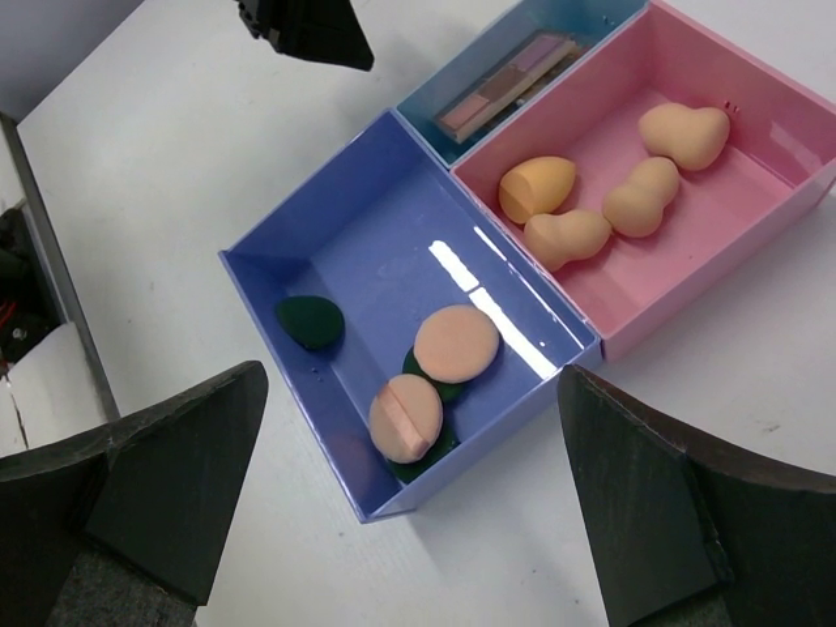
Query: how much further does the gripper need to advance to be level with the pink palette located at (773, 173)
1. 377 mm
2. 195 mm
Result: 2
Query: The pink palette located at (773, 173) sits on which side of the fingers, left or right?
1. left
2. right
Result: 2
